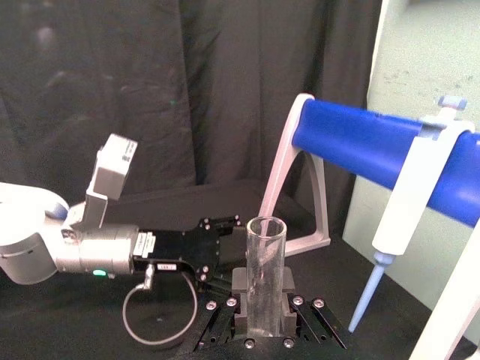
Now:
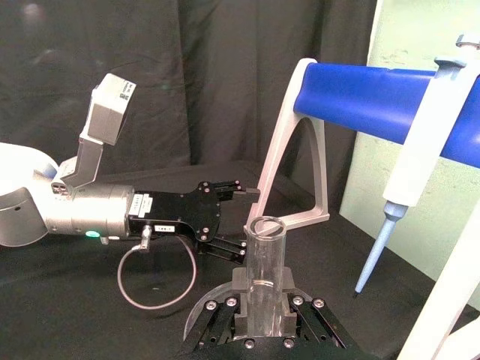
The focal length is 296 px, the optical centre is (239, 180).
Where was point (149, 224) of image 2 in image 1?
[152, 263]
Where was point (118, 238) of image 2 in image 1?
[123, 274]
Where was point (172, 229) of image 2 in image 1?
[174, 267]
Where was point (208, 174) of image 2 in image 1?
[213, 195]
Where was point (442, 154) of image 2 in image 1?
[428, 205]
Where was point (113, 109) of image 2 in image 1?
[116, 170]
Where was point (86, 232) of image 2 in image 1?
[93, 271]
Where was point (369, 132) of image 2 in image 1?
[361, 173]
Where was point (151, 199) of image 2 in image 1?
[154, 237]
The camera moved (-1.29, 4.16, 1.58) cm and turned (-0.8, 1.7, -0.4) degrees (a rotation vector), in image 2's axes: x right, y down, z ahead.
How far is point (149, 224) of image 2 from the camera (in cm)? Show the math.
In image 1: (152, 263)
Lens distortion: small
With the camera's turn undone = (152, 263) rotated by (0.8, -1.7, 0.4) degrees = (142, 259)
Disparity in y = 259 - 224 = 35 px
Pixels from centre = 259 - 180 = 79 px
Depth = (focal length * move down - pixels from centre * move ahead) / disparity = (296 * 4.16 - 79 * 1.58) / 35 = (1231.36 - 124.82) / 35 = 1106.54 / 35 = 31.6 cm
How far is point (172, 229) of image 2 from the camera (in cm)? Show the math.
In image 1: (174, 267)
Lens distortion: small
With the camera's turn undone = (174, 267) rotated by (0.8, -1.7, 0.4) degrees = (164, 263)
Disparity in y = 263 - 229 = 34 px
Pixels from centre = 263 - 180 = 83 px
Depth = (focal length * move down - pixels from centre * move ahead) / disparity = (296 * 4.16 - 83 * 1.58) / 34 = (1231.36 - 131.14) / 34 = 1100.22 / 34 = 32.4 cm
